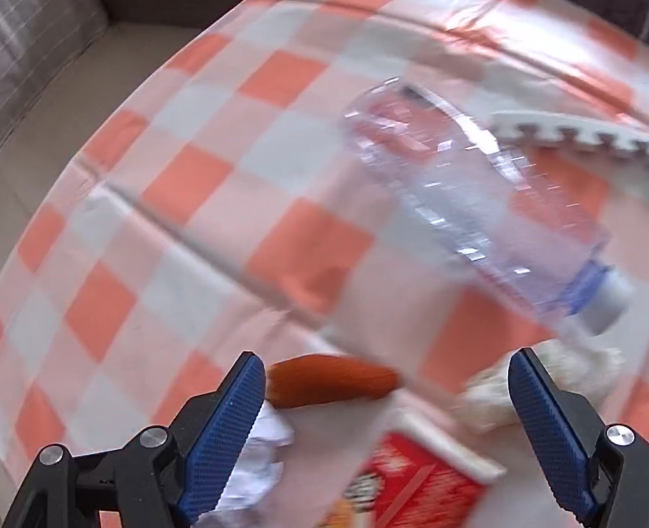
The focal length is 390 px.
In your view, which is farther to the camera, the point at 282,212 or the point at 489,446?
the point at 282,212

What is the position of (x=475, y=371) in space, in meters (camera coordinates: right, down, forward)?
(0.076, 0.055, 0.184)

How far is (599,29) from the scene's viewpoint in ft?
0.871

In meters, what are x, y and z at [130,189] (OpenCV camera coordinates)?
(-0.154, -0.057, 0.278)

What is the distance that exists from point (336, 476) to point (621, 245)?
0.697ft

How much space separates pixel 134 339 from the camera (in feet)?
0.753

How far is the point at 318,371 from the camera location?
0.182 m

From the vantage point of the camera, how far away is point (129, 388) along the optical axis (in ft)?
0.714

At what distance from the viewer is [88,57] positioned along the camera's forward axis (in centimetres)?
94.0

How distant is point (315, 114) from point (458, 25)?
0.149m

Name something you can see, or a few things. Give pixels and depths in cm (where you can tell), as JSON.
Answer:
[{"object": "red carton", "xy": [395, 517], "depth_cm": 13.0}, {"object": "checked desk", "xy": [153, 192], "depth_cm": 27.1}, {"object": "white wad", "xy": [493, 395], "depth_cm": 15.4}, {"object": "clear bottle", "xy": [477, 205]}]

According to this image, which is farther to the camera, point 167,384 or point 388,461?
point 167,384

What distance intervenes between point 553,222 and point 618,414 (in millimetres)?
114

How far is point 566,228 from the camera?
15.4 centimetres

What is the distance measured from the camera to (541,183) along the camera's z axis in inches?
6.48

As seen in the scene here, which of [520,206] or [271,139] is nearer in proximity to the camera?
[520,206]

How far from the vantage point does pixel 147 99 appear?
0.319 meters

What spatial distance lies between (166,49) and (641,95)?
38.91 inches
